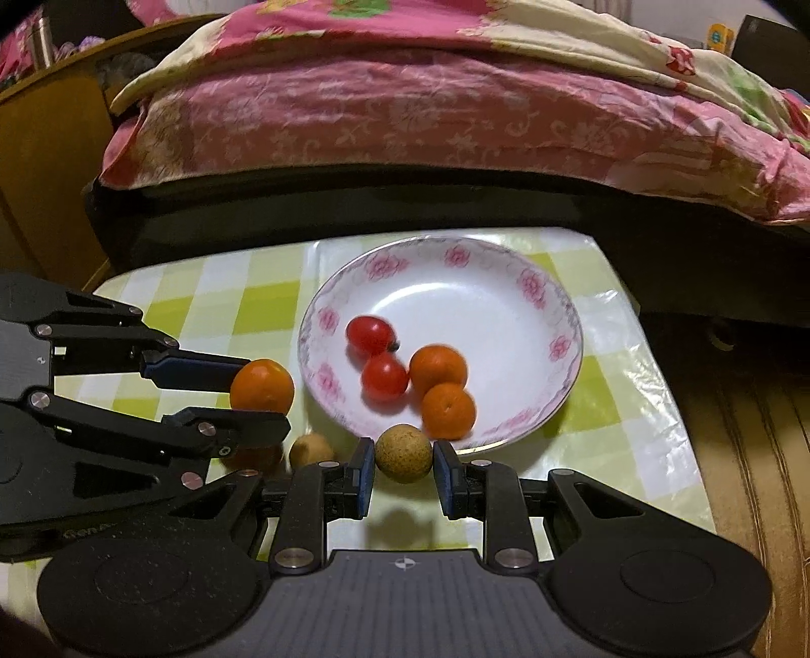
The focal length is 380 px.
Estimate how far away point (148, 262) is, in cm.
38.1
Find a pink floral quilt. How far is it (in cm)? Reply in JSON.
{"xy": [400, 106], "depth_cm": 27.0}
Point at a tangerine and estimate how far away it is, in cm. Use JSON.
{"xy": [448, 407], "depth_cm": 19.4}
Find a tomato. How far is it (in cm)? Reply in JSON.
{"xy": [383, 378], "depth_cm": 22.0}
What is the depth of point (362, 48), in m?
0.256
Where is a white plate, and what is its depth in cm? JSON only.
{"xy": [471, 295], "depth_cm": 28.2}
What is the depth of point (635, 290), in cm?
37.6
